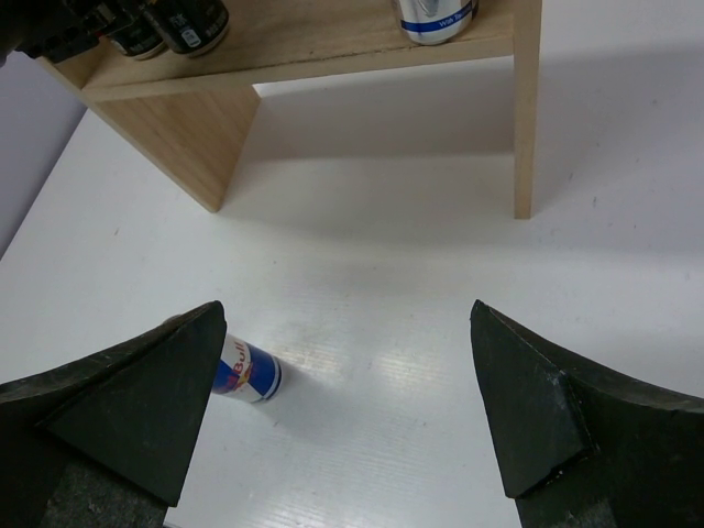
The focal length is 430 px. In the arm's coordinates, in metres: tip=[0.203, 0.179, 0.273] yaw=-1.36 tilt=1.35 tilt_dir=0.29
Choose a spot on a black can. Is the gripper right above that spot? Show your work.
Black can: pixel (191, 26)
Where the gripper would land: (459, 413)
Gap right in the image ≈ -0.137 m
Gap up in the image ≈ 0.250 m
Image right, in the arm's axes = (cos(yaw), sin(yaw)) = (cos(-1.36), sin(-1.36)) = (0.209, -0.978)
Image up, in the arm's axes = (-sin(yaw), cos(yaw)) = (0.978, 0.209)
Move = gap right × image right + gap up × image up = -0.137 × (0.209, -0.978) + 0.250 × (0.978, 0.209) = (0.216, 0.186) m
Goal = tip + move = (0.203, 0.179) + (0.216, 0.186) = (0.419, 0.365) m
Distance to move = √(0.216² + 0.186²) = 0.285 m
Lined up (within 0.02 m)? 0.285 ≥ 0.02, so no
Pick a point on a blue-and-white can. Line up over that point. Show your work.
Blue-and-white can: pixel (248, 376)
Where the gripper would land: (459, 413)
Gap right in the image ≈ -0.176 m
Gap up in the image ≈ 0.032 m
Image right, in the arm's axes = (cos(yaw), sin(yaw)) = (cos(-1.36), sin(-1.36)) = (0.209, -0.978)
Image up, in the arm's axes = (-sin(yaw), cos(yaw)) = (0.978, 0.209)
Move = gap right × image right + gap up × image up = -0.176 × (0.209, -0.978) + 0.032 × (0.978, 0.209) = (-0.005, 0.179) m
Goal = tip + move = (0.203, 0.179) + (-0.005, 0.179) = (0.198, 0.358) m
Distance to move = √((-0.005)² + 0.179²) = 0.179 m
Already lined up (within 0.02 m)? 0.179 ≥ 0.02, so no
